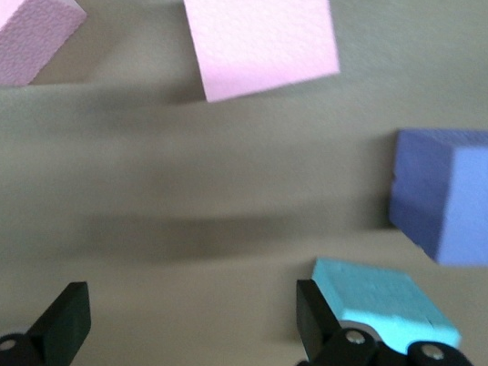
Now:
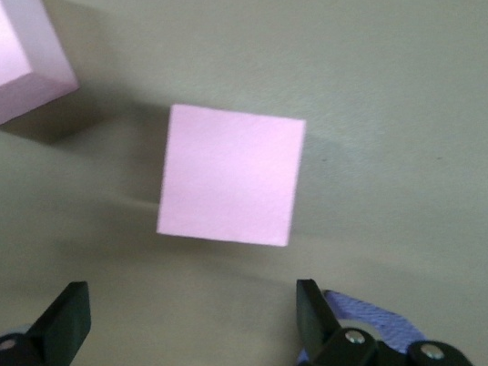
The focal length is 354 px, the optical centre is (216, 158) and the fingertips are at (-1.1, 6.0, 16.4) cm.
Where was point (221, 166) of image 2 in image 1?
[245, 13]
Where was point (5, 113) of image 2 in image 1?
[32, 60]
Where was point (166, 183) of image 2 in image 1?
[197, 50]
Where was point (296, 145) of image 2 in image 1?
out of view
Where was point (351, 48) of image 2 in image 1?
out of view
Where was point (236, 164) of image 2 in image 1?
[259, 4]
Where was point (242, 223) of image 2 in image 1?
[287, 64]
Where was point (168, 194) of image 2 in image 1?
[204, 60]
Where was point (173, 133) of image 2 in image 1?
out of view
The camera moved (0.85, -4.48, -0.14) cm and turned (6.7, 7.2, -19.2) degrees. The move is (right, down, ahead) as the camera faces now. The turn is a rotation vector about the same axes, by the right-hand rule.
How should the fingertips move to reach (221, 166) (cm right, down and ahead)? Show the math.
In image 1: (245, 13)
Lens distortion: small
Without the rotation = (245, 13) rotated by (-6.7, -7.2, 19.2) degrees = (238, 69)
Shift in y = 69 − 166 = -97 px
Pixels from centre = 69 − 158 = -89 px
Depth = (focal length × move down − pixels from centre × move ahead) ÷ shift = (354 × (-4.48) − (-89) × (-0.14)) ÷ (-97) = (-1585.92 − 12.46) ÷ (-97) = -1598.38 ÷ (-97) = 16.5 cm
Right of the camera = (x − centre x) × depth ÷ focal length = (221 − 216) × 16.5 ÷ 354 = 0.2 cm
Down from the camera = (y − centre y) × depth ÷ focal length = (166 − 158) × 16.5 ÷ 354 = 0.4 cm
Offset = (right, down, depth) − fingertips = (0.2, 0.4, 16.5) − (-1.1, 6.0, 16.4) = (1.3, -5.6, 0.1) cm
Between the fingers? no
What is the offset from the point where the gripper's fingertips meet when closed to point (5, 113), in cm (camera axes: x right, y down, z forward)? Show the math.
In image 1: (32, 60)
Lens distortion: small
Without the rotation = (32, 60) rotated by (-6.7, -7.2, 19.2) degrees = (19, 34)
Shift in y = 34 − 113 = -79 px
Pixels from centre = 34 − 158 = -124 px
Depth = (focal length × move down − pixels from centre × move ahead) ÷ shift = (354 × (-4.48) − (-124) × (-0.14)) ÷ (-79) = (-1585.92 − 17.36) ÷ (-79) = -1603.28 ÷ (-79) = 20.3 cm
Right of the camera = (x − centre x) × depth ÷ focal length = (5 − 216) × 20.3 ÷ 354 = -12.1 cm
Down from the camera = (y − centre y) × depth ÷ focal length = (113 − 158) × 20.3 ÷ 354 = -2.6 cm
Offset = (right, down, depth) − fingertips = (-12.1, -2.6, 20.3) − (-1.1, 6.0, 16.4) = (-11.0, -8.6, 3.9) cm
Between the fingers? no
